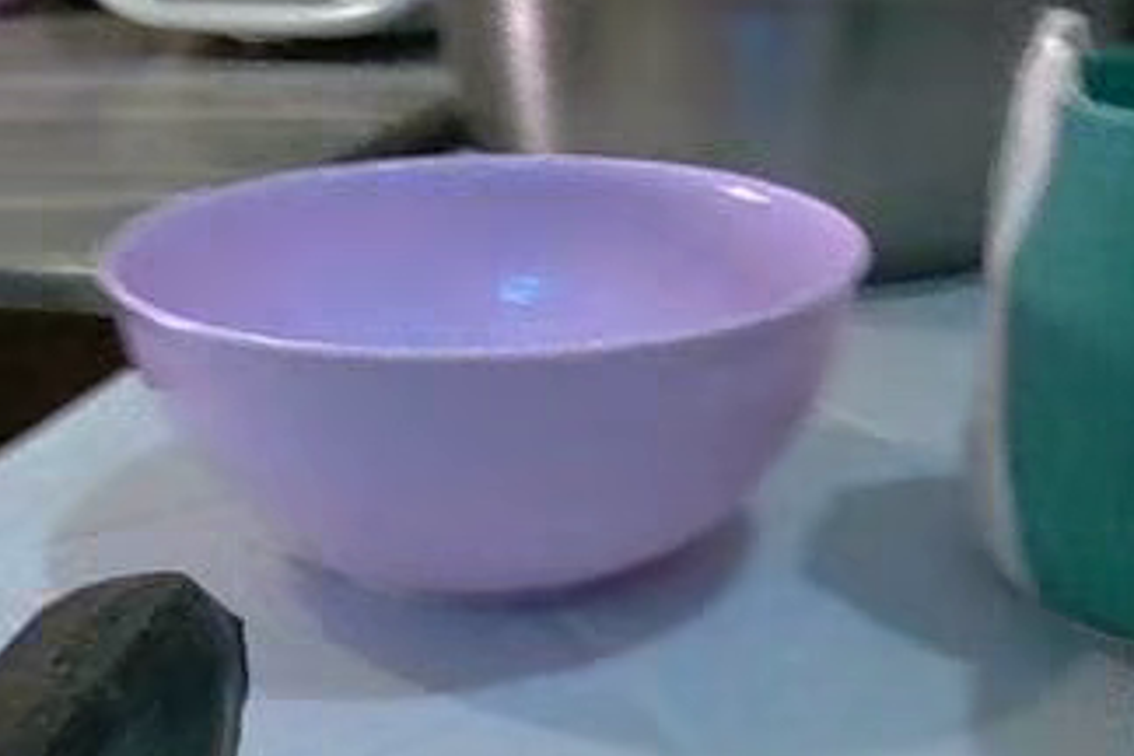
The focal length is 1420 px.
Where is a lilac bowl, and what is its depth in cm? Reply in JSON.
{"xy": [488, 376], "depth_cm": 21.3}
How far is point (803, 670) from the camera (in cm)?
24.9
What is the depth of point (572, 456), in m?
0.223
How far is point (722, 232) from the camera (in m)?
0.317
